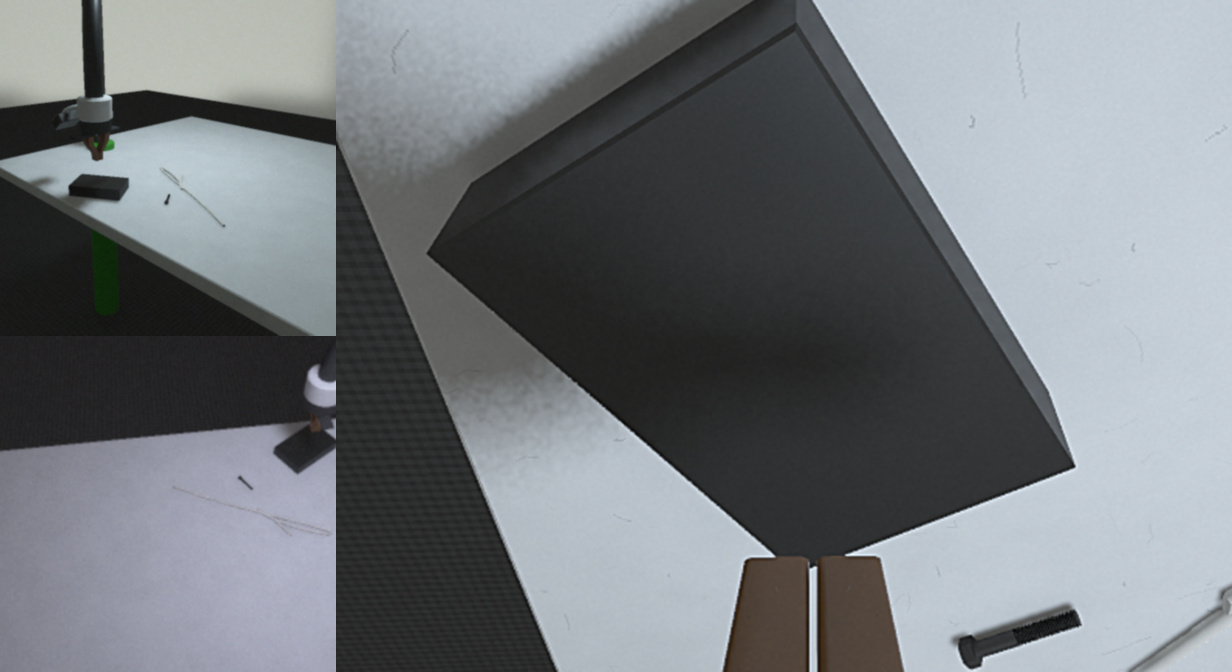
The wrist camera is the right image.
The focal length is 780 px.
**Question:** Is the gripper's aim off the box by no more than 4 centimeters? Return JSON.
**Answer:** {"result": true}

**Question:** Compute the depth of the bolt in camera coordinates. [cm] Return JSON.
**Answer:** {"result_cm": 26.7}

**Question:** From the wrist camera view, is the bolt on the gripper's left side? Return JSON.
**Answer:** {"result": false}

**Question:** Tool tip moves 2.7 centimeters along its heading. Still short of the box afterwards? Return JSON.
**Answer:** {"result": true}

